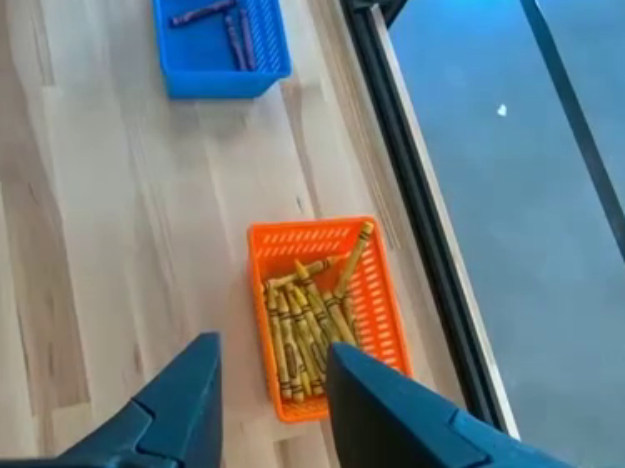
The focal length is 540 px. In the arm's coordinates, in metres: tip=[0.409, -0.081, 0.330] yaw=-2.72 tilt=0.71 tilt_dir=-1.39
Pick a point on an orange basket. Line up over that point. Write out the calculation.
Orange basket: at (327, 320)
Going straight down, the gripper lands at: (160, 426)
Error right in the image: about 0.136 m
Error up in the image: about 0.087 m
Image right, in the arm's axes = (cos(yaw), sin(yaw)) = (cos(-2.72), sin(-2.72)) = (-0.912, -0.409)
Image up, in the arm's axes = (-sin(yaw), cos(yaw)) = (0.409, -0.912)
Move = error right * image right + error up * image up = 0.136 * (-0.912, -0.409) + 0.087 * (0.409, -0.912) = (-0.088, -0.135) m
New position = tip + move = (0.409, -0.081) + (-0.088, -0.135) = (0.321, -0.216) m
Length of the move = sqrt((-0.088)^2 + (-0.135)^2) = 0.161 m
Lined up before the move (within 0.02 m)? 0.161 >= 0.02, so no
